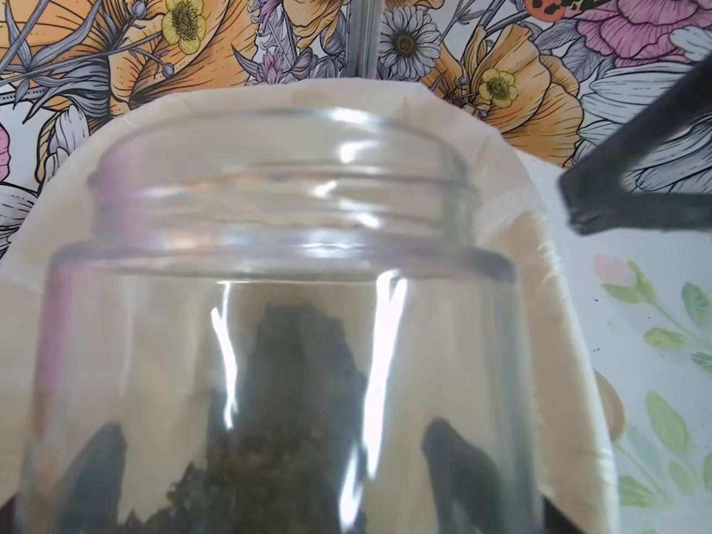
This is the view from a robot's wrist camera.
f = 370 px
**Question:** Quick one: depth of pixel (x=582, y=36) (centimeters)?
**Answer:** ~52.2 centimetres

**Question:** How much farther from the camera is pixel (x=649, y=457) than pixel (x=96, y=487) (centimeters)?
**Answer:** ~35.5 centimetres

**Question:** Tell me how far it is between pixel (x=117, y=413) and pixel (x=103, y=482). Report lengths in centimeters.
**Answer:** ~5.6 centimetres

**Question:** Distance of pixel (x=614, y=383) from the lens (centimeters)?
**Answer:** ~46.2 centimetres

